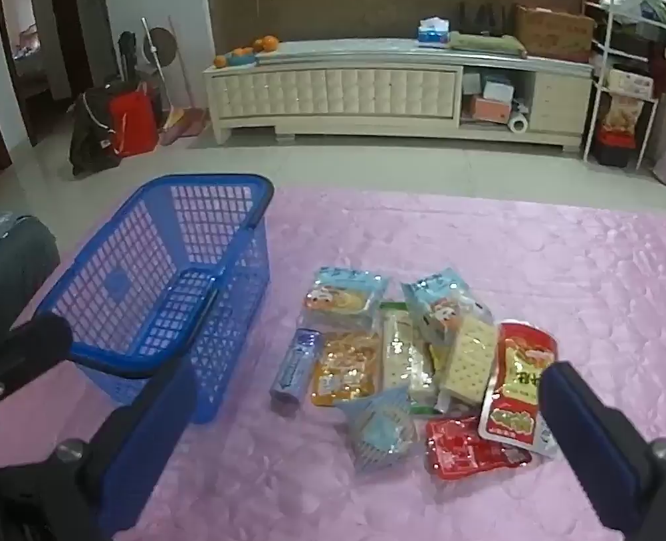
If I'm looking through this camera, how far away is the point at column 309, row 152?
Approx. 5.5 ft.
Compute the norm of the vector from the point at column 48, row 193 to the point at column 346, row 159.
Approx. 5.1 ft.
How far does the point at column 473, row 179 lie from the point of view of this shot?
Approx. 4.7 ft.
